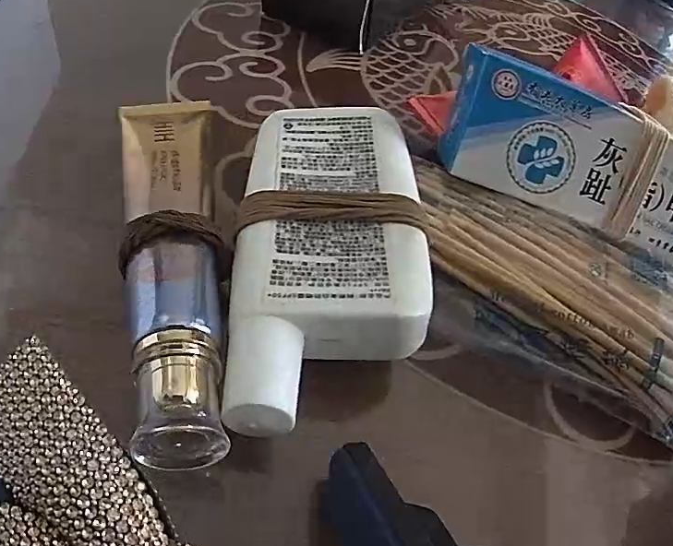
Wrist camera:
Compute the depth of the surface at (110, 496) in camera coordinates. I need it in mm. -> 82
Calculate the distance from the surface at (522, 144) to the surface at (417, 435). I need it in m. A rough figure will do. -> 0.09
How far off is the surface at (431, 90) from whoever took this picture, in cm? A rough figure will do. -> 23
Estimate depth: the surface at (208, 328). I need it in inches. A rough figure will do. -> 5
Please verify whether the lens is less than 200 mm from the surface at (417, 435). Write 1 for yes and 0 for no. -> 1
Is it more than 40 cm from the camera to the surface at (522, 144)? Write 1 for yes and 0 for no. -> 0
